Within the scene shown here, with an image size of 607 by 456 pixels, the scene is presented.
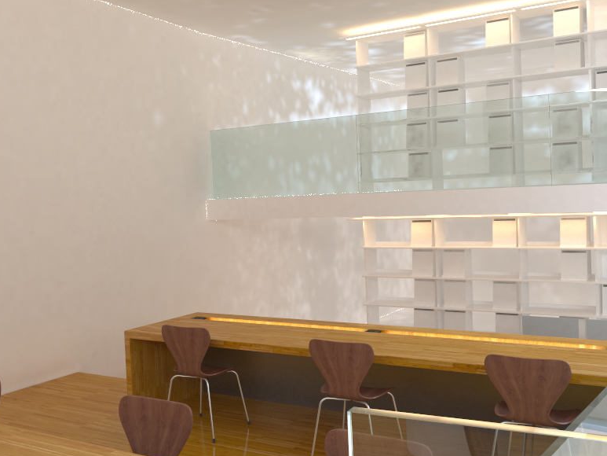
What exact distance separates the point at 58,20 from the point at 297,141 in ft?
8.28

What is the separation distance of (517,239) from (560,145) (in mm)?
1630

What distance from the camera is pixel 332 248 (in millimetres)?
10073

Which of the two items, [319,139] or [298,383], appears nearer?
[298,383]

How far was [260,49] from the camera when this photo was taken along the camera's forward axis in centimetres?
859

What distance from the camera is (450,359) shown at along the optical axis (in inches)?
141

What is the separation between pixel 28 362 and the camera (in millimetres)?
5749

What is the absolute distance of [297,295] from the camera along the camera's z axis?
364 inches

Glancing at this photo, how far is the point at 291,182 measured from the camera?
7207mm

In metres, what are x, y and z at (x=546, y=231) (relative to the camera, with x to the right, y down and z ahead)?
(3.84, 0.05, 10.97)

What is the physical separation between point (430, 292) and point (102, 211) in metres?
3.61

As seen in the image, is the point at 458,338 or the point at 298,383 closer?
the point at 458,338

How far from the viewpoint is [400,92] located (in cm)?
770

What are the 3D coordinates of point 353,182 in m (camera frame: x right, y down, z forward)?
(0.49, -0.44, 6.82)

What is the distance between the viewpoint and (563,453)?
933 mm

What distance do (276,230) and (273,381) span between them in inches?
157

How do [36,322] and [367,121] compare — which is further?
[367,121]

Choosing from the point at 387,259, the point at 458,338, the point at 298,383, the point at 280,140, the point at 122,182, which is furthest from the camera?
the point at 387,259

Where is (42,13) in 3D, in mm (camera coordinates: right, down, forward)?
(-2213, -1817, 5879)

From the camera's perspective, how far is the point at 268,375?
198 inches

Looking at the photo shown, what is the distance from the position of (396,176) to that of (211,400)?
275 cm

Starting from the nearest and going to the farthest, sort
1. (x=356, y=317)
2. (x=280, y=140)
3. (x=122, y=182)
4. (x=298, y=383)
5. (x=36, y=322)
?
1. (x=298, y=383)
2. (x=36, y=322)
3. (x=122, y=182)
4. (x=280, y=140)
5. (x=356, y=317)

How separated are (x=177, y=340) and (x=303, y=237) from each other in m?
5.14
